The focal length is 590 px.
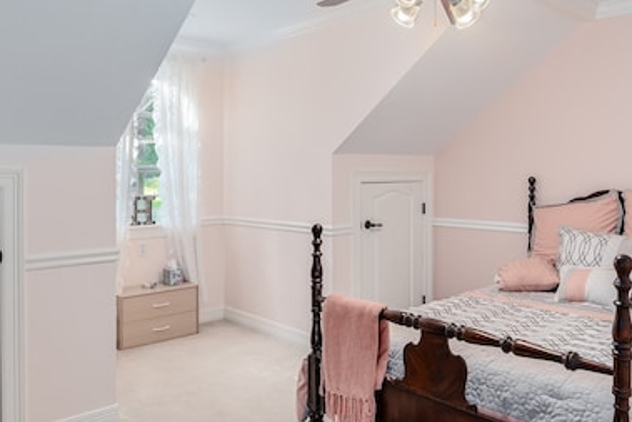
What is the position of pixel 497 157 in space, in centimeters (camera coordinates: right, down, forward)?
(140, -41, 439)

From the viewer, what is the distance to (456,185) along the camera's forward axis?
4.70 m

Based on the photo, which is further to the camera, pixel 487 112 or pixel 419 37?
pixel 487 112

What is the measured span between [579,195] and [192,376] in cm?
284

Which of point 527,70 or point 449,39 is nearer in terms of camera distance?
point 449,39

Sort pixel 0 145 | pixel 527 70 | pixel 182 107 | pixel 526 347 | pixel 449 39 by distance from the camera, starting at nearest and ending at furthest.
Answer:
pixel 526 347 → pixel 0 145 → pixel 449 39 → pixel 527 70 → pixel 182 107

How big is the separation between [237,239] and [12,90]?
2734 mm

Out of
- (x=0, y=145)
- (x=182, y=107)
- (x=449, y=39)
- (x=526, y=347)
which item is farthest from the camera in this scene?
(x=182, y=107)

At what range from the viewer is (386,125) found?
13.5 ft

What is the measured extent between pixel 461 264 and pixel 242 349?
180cm

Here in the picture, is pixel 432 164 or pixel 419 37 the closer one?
pixel 419 37

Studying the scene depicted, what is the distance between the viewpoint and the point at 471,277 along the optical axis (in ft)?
15.2

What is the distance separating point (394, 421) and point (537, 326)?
2.61 ft

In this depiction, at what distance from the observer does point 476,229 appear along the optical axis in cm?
457

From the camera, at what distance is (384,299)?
15.0 feet

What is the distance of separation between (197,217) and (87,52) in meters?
2.56

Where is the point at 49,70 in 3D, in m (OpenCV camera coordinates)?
(-1.14, -0.61, 2.66)

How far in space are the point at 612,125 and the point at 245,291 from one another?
318 cm

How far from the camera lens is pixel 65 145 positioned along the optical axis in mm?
3082

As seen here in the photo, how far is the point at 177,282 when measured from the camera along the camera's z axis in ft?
16.3

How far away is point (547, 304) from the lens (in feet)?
10.3

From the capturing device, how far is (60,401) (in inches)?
125

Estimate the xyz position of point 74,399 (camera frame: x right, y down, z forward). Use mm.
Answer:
(-1194, 935, 3205)
